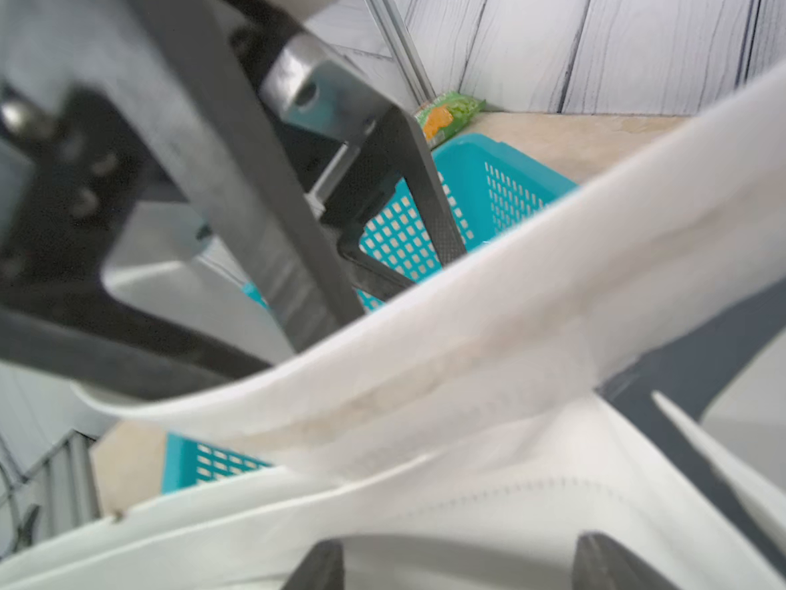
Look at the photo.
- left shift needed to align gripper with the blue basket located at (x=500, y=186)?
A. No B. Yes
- A
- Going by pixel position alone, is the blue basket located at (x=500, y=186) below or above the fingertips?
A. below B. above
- B
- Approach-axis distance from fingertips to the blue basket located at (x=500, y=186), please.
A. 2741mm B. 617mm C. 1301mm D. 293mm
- D
